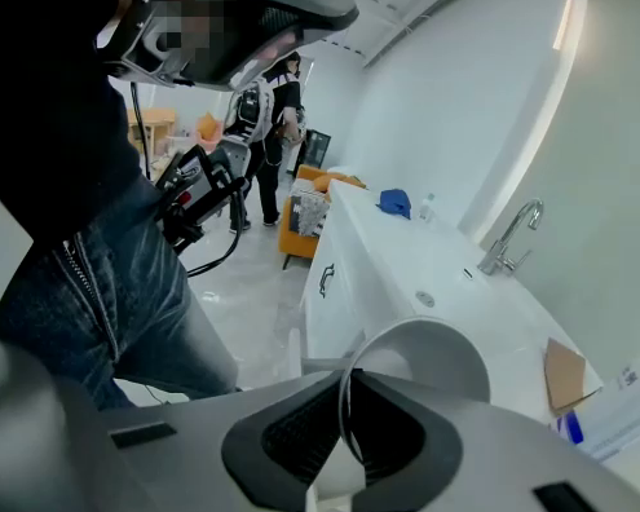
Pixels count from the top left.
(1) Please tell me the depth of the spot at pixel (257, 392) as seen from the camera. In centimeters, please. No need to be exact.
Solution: Around 7 centimeters.
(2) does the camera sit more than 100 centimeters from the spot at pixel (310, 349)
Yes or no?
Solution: no
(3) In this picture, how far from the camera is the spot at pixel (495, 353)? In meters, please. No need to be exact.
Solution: I'd estimate 0.22 meters.
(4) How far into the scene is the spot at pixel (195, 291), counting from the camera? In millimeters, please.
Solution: It's 1118 millimeters away.
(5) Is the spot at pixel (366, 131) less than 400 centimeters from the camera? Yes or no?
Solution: yes
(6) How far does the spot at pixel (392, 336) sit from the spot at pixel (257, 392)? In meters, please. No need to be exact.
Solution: My estimate is 0.08 meters.
